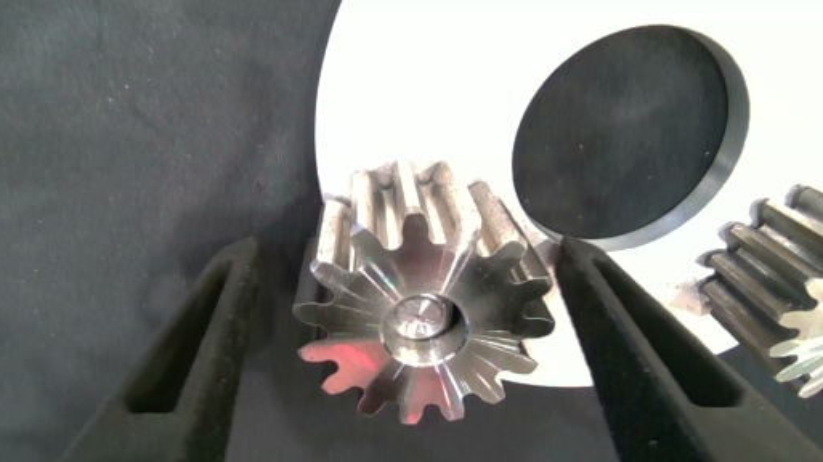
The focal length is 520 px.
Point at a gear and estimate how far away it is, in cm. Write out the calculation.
Position in the image: (425, 262)
Endpoints: (311, 263), (551, 328)
Size in the image = √((551 − 311)² + (328 − 263)²) = 249 px
Real size ≈ 4.8 cm
Distance = focal length × real size / size in the image = 520 × 4.8 / 249 = 10.0 cm
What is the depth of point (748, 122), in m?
0.12
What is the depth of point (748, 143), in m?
0.12
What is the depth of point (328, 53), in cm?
10.8
